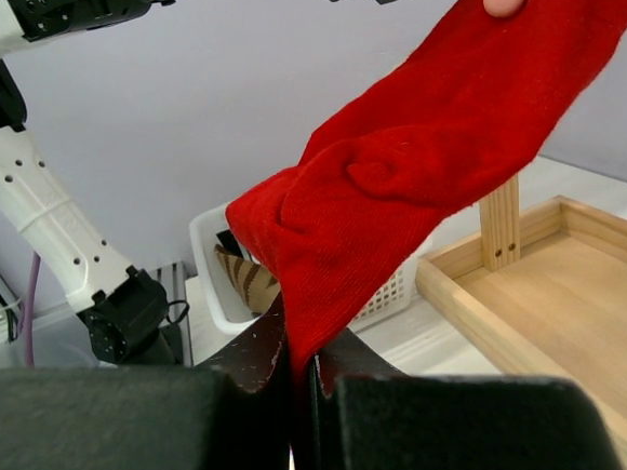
> How far is it from pixel (165, 246) over to pixel (514, 196) in millimeters?
601 mm
> Distance of pixel (306, 25) from the lens in millimeters?
720 mm
> is pixel (162, 119) closer than 370 mm to the camera
(yes/no)
No
> Estimate the camera's range to pixel (170, 287). Measure in millimeters.
735 mm
> Guess how far pixel (514, 196) is from the lens. Measure in millimeters.
510 mm
> please estimate depth for pixel (165, 246)
Measure in millimeters.
800 mm
> what is distance of pixel (164, 233) to the camera
Measure in millimeters.
789 mm
